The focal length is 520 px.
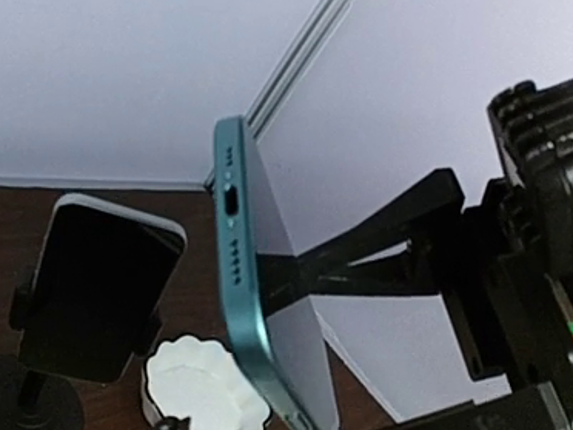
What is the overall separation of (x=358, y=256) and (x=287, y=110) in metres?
0.688

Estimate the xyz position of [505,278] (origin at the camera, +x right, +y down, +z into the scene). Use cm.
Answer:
(7.5, 2.3, 16.7)

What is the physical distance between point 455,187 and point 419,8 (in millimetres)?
607

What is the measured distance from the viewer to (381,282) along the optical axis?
0.208 m

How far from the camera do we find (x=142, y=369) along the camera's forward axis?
47.8 cm

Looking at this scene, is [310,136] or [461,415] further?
[310,136]

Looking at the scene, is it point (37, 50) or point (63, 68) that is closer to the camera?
point (37, 50)

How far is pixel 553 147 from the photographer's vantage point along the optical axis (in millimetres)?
106

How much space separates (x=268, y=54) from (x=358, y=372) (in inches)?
20.25

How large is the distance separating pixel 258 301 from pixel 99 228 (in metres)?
0.172

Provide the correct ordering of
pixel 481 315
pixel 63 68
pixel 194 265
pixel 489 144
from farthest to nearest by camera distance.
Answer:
pixel 194 265 > pixel 489 144 > pixel 63 68 > pixel 481 315

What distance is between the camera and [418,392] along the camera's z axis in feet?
2.336

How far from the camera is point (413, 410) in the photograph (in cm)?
71.5

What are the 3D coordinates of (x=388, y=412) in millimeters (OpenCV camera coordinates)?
(141, 282, 693)

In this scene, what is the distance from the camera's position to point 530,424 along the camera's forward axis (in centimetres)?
14.1

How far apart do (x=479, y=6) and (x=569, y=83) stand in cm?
63.5

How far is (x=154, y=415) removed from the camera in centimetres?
45.3

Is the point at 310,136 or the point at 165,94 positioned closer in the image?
the point at 165,94

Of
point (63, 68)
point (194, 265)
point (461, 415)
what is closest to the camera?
point (461, 415)

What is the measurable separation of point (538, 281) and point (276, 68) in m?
0.733

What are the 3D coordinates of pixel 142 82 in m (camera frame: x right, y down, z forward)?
(-0.199, -0.179, 0.679)

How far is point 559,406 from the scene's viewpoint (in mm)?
138

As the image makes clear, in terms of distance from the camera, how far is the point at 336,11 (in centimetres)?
78.5
